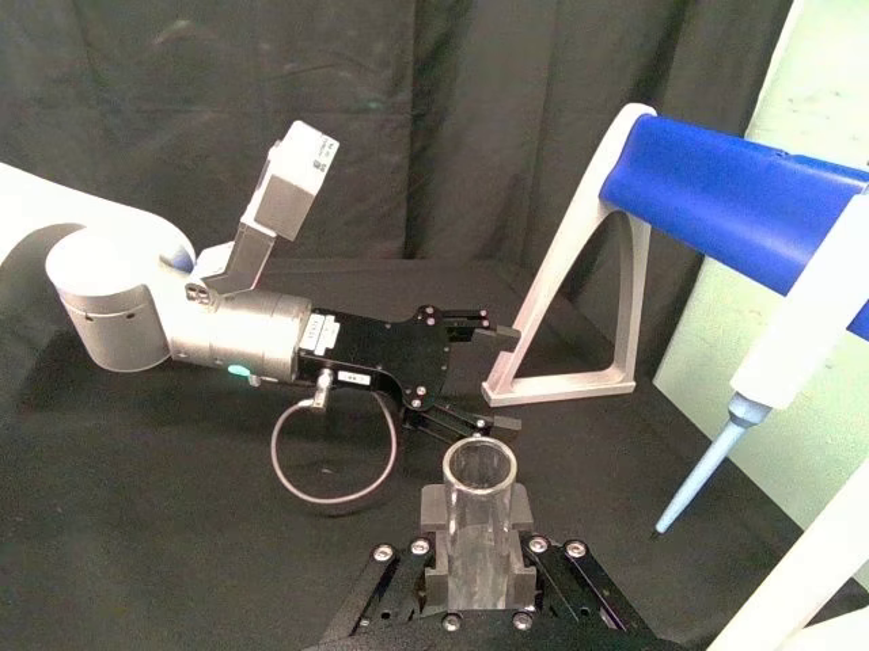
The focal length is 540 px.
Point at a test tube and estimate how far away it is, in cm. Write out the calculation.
Location: (478, 464)
Opposite edges: (447, 523), (509, 523)
Size in pixels = 509 − 447 = 62 px
True size ≈ 1.6 cm
Depth = focal length × true size ÷ size in pixels = 540 × 1.6 ÷ 62 = 13.9 cm
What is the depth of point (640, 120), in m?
0.405
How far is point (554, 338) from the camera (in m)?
0.650
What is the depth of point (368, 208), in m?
0.767
